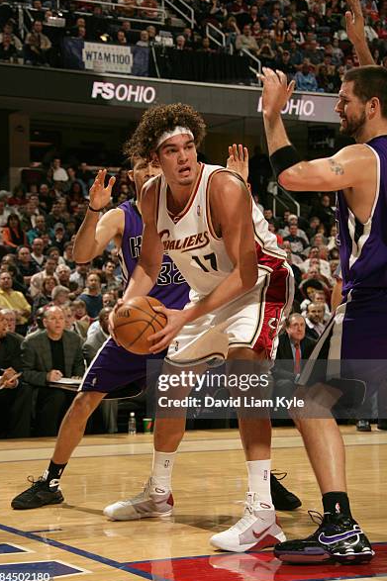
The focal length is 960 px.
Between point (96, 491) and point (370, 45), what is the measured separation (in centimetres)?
1809

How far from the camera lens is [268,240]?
199 inches

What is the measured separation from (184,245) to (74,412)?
151 centimetres

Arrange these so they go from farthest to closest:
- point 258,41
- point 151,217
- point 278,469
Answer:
1. point 258,41
2. point 278,469
3. point 151,217

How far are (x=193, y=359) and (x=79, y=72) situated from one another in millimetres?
13831

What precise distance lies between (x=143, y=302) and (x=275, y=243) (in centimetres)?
105

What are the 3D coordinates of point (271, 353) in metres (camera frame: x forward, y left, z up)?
(4.75, -0.39, -0.31)

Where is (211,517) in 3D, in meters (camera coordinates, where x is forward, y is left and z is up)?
(5.19, -0.10, -1.23)

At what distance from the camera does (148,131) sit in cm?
461

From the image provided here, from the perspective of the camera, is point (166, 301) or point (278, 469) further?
point (278, 469)

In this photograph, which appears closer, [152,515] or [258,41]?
[152,515]

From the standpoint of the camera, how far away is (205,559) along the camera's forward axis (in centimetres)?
408

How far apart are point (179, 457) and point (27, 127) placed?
632 inches

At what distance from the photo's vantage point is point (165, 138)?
4533mm

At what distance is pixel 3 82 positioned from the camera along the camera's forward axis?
17.4m

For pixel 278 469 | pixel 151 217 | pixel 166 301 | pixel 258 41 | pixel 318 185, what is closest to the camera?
pixel 318 185

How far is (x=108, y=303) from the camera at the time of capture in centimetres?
1110

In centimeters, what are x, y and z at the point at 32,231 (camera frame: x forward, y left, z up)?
(1529, 258, 95)

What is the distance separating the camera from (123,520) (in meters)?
5.15

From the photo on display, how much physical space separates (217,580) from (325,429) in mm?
783

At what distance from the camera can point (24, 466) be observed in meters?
7.14

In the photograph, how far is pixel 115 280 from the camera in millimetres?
13577

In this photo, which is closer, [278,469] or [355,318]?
[355,318]
